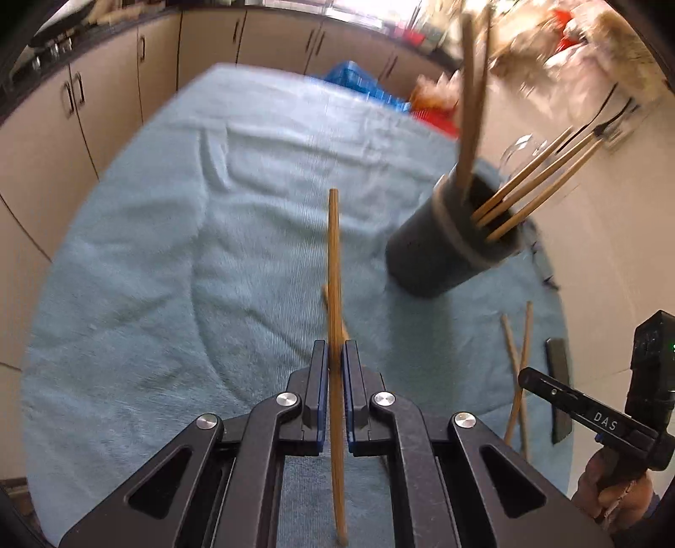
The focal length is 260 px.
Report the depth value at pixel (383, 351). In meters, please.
0.196 m.

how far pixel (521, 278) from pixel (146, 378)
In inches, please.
17.9 in.

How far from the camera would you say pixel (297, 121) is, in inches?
11.4 in.

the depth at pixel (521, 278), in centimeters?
32.0 cm.

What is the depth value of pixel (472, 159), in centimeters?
13.6 cm.

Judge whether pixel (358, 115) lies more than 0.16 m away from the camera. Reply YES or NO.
YES.

